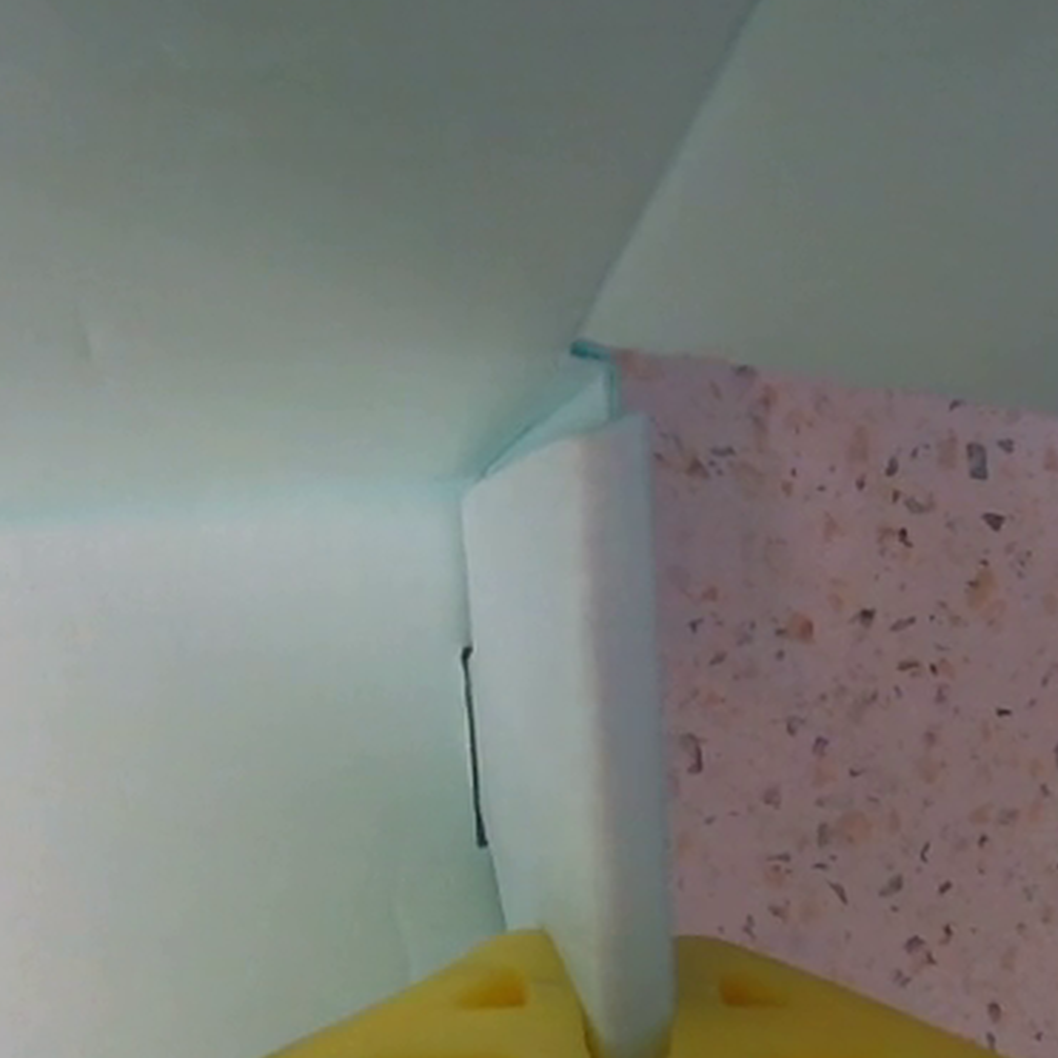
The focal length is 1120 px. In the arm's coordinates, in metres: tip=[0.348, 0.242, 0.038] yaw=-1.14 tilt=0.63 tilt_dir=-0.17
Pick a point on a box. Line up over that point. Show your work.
Box: pixel (98, 799)
Where the gripper would land: (539, 926)
Gap right in the picture ≈ -0.042 m
Gap up in the picture ≈ 0.016 m
Picture right, in the arm's axes = (cos(yaw), sin(yaw)) = (cos(-1.14), sin(-1.14)) = (0.418, -0.909)
Picture up, in the arm's axes = (-sin(yaw), cos(yaw)) = (0.909, 0.418)
Move = gap right × picture right + gap up × picture up = -0.042 × (0.418, -0.909) + 0.016 × (0.909, 0.418) = (-0.003, 0.045) m
Target = tip + move = (0.348, 0.242) + (-0.003, 0.045) = (0.345, 0.287) m
Length of the move = √((-0.003)² + 0.045²) = 0.045 m
Lined up before moving (within 0.02 m)? 0.045 ≥ 0.02, so no
